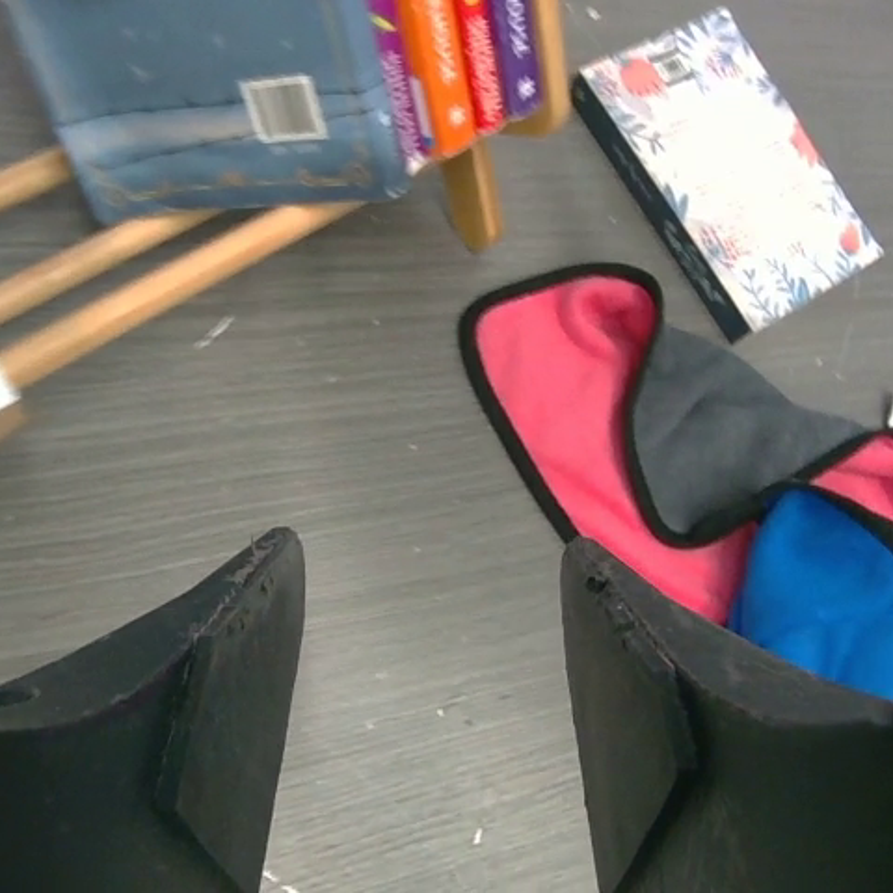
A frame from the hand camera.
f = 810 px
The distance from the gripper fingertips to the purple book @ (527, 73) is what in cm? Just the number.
26.5
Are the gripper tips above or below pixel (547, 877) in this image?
above
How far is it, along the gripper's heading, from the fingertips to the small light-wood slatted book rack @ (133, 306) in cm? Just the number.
14.9
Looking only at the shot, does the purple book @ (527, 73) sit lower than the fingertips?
no
